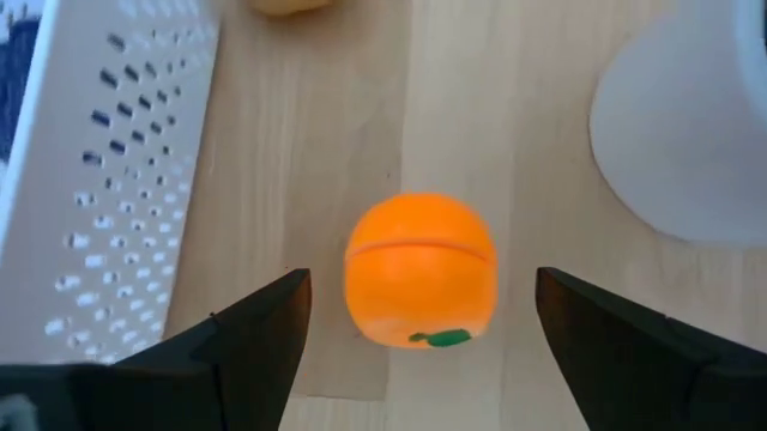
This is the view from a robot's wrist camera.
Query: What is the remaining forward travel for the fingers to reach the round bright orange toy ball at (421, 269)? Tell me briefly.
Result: Roughly 0.6 cm ahead of the tips.
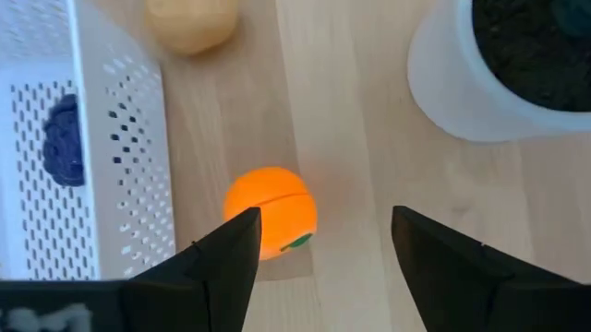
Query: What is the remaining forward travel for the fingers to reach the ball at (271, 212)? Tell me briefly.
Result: Roughly 4.2 cm ahead of the tips.
